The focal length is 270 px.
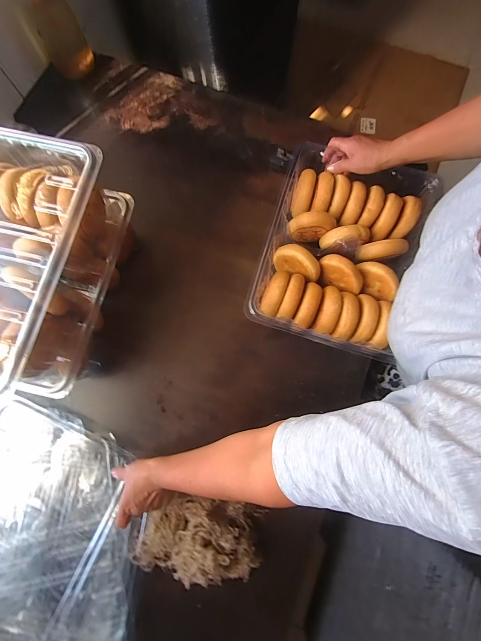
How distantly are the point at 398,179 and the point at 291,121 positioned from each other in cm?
39.5

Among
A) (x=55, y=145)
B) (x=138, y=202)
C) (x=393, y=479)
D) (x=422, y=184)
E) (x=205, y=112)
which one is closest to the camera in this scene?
(x=393, y=479)

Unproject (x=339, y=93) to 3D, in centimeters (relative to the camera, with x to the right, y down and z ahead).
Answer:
(59.7, -138.0, 166.6)

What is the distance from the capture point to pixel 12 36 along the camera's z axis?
0.66m

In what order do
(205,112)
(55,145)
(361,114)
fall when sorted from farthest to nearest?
(361,114), (205,112), (55,145)

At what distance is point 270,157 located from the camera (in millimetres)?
702

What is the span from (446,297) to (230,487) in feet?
0.99

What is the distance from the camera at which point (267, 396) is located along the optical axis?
0.58 metres

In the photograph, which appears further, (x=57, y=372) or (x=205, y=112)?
(x=205, y=112)

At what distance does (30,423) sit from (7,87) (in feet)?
2.78

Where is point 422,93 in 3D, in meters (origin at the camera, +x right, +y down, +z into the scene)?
(1.072, -1.337, 1.618)

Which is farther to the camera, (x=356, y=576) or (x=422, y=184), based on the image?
(x=422, y=184)

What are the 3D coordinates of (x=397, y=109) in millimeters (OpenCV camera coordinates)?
(930, -1250, 1625)

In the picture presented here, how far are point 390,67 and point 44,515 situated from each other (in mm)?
2463

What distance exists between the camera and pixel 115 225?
1.770ft

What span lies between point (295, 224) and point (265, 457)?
0.45 meters

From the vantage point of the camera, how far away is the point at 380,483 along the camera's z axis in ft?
0.63

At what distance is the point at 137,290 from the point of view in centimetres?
64.2

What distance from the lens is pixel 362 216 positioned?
577 millimetres

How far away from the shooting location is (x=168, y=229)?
2.198ft

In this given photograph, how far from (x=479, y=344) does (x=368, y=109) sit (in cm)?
198.7

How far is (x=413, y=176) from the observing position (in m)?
0.56

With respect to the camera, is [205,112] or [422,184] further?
[205,112]
